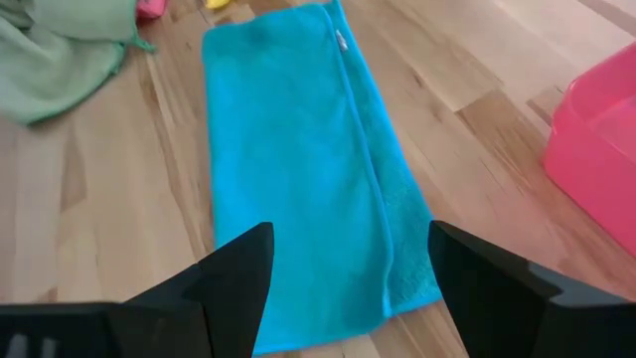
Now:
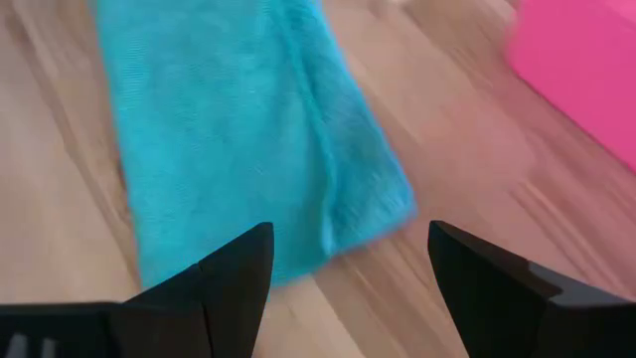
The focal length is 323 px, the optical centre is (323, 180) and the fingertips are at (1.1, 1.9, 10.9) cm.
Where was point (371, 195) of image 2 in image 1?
[421, 270]
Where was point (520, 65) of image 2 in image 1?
[555, 175]
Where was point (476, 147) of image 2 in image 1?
[515, 237]
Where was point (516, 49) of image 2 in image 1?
[551, 161]
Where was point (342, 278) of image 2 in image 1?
[395, 341]
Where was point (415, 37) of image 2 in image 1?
[469, 140]
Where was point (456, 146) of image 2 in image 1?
[498, 234]
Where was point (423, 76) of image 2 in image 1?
[473, 173]
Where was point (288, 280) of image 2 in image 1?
[348, 336]
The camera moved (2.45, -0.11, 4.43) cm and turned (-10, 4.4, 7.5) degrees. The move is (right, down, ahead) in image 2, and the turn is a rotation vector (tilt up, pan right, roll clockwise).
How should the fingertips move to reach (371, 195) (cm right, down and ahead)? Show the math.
Same point in image 1: (421, 270)
Lens distortion: small
Without the rotation = (421, 270) rotated by (10, -4.4, -7.5) degrees = (399, 199)
Shift in x = 399 - 371 = 28 px
Pixels from centre = 399 - 323 = 76 px
Depth = (focal length * move right - pixels from centre * move ahead) / shift = (323 * 2.45 - 76 * 4.43) / 28 = (791.35 - 336.68) / 28 = 454.67 / 28 = 16.2 cm
Right of the camera = (x - centre x) * depth / focal length = (371 - 323) * 16.2 / 323 = 2.4 cm
Down from the camera = (y - centre y) * depth / focal length = (195 - 180) * 16.2 / 323 = 0.8 cm
Offset = (right, down, depth) - fingertips = (2.4, 0.8, 16.2) - (1.1, 1.9, 10.9) = (1.3, -1.1, 5.3) cm
Between the fingers? no
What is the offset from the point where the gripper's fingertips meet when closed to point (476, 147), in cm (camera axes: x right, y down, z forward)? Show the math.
Same point in image 1: (515, 237)
Lens distortion: small
Without the rotation = (515, 237) rotated by (10, -4.4, -7.5) degrees = (483, 156)
Shift in y = 156 - 147 = 9 px, too small to triangulate
Depth ~ 16.5 cm
Right of the camera = (x - centre x) * depth / focal length = (476 - 323) * 16.5 / 323 = 7.8 cm
Down from the camera = (y - centre y) * depth / focal length = (147 - 180) * 16.5 / 323 = -1.7 cm
Offset = (right, down, depth) - fingertips = (7.8, -1.7, 16.5) - (1.1, 1.9, 10.9) = (6.7, -3.6, 5.6) cm
Between the fingers? no
